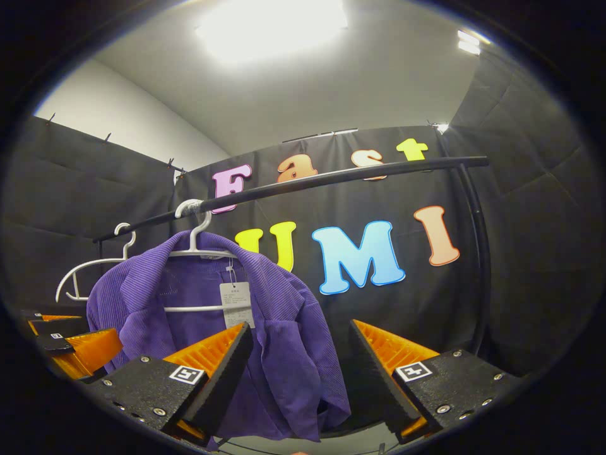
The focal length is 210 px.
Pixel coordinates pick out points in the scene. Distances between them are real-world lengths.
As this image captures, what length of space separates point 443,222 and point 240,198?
84.1 centimetres

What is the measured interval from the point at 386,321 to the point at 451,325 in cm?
34.0

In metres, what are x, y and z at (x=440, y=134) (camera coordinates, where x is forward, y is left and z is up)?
(0.878, -0.820, 0.636)

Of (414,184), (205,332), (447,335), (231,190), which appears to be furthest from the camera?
(231,190)

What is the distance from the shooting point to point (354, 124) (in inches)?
91.40

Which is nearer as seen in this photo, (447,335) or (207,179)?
(447,335)

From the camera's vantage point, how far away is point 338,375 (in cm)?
30.4

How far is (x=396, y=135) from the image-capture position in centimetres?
99.7

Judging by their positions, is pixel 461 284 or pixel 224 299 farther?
pixel 461 284

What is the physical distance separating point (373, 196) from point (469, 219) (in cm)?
48.9

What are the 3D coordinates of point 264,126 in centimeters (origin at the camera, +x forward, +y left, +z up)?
(233.8, 50.5, 152.3)

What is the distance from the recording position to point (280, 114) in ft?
7.010

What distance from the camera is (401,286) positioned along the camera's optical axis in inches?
26.71

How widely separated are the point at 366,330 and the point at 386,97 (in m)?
2.640

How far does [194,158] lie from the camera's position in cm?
230.7

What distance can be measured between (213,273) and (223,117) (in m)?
2.612

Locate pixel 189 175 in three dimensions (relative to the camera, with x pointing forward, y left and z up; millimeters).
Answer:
(1235, 807, 426)

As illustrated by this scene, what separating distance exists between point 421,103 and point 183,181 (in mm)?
2768

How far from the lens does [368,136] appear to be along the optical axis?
1049 millimetres

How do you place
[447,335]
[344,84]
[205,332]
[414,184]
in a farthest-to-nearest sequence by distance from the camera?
[344,84], [414,184], [447,335], [205,332]

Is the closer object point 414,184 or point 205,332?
point 205,332

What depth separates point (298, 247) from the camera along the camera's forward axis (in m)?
0.873

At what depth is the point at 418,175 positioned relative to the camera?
857 mm
